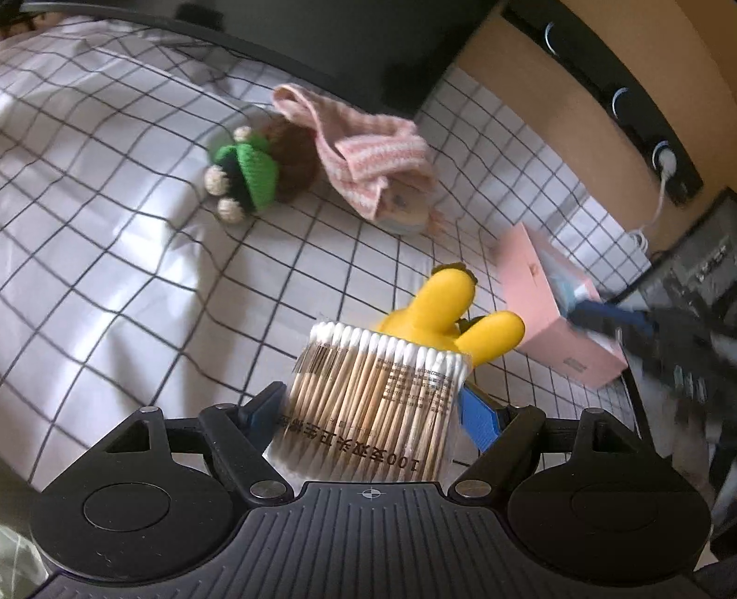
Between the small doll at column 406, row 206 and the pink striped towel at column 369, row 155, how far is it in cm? 10.1 cm
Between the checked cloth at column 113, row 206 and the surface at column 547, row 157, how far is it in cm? 57.9 cm
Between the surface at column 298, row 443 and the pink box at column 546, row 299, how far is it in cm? 33.6 cm
